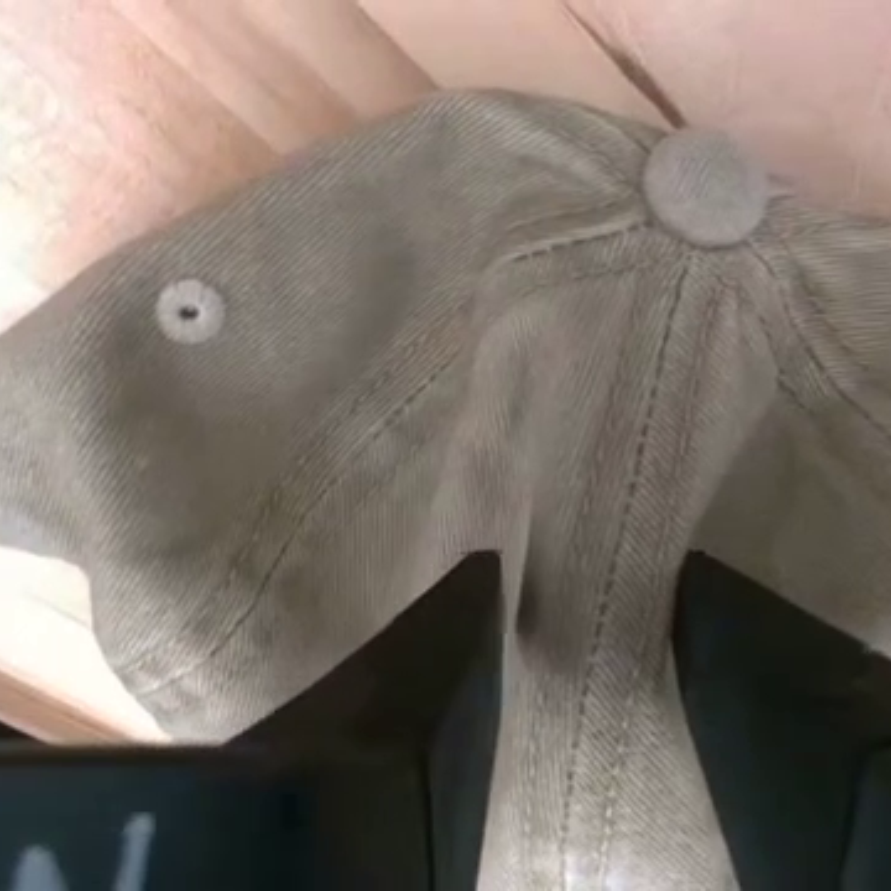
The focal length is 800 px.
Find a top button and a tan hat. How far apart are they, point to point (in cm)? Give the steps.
Top button: at (706, 194), depth ≈ 10.4 cm
Tan hat: at (508, 337), depth ≈ 10.9 cm
Gap in the image plane ≈ 3.1 cm
Depth gap = 10.9 - 10.4 = 0.5 cm
Straight-line distance = √(gap in the image plane² + depth gap²) = √(3.1² + 0.5²) = 3.1 cm
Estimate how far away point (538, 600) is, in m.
0.102
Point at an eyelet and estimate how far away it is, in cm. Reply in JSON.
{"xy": [191, 308], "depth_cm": 10.8}
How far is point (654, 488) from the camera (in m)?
0.101
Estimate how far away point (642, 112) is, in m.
0.125
